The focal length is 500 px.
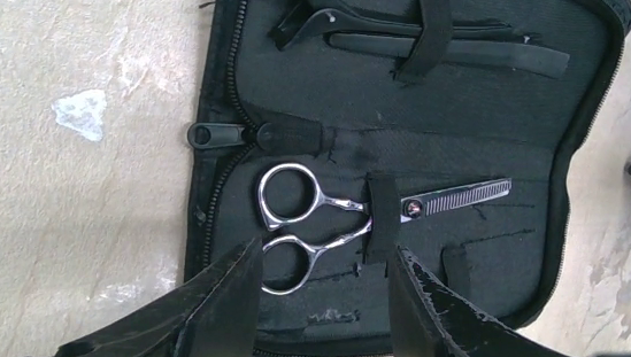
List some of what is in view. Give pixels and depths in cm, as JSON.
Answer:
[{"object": "black hair clip", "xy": [395, 32], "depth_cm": 19.0}, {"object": "open black zip case", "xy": [591, 64], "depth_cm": 25.3}]

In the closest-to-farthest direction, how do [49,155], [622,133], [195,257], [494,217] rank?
1. [49,155]
2. [195,257]
3. [494,217]
4. [622,133]

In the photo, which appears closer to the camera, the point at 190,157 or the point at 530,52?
the point at 190,157

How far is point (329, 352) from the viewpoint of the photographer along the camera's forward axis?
217 mm

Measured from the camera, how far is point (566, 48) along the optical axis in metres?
0.24

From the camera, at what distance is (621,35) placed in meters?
0.24

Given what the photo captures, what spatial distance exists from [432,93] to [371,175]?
0.155 ft

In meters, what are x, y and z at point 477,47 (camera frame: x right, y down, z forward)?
(0.071, -0.057, 0.209)

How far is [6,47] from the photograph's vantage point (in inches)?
6.30

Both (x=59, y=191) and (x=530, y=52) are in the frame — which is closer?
(x=59, y=191)

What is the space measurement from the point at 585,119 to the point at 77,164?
0.829ft

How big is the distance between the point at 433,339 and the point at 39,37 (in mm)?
155

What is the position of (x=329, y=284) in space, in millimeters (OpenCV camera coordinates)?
(6, 47, 220)

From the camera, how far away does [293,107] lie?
19.7 centimetres

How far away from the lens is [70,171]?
17.3cm

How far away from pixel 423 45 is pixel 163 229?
0.410ft

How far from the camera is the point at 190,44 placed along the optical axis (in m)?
0.18

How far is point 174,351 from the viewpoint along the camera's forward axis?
74mm
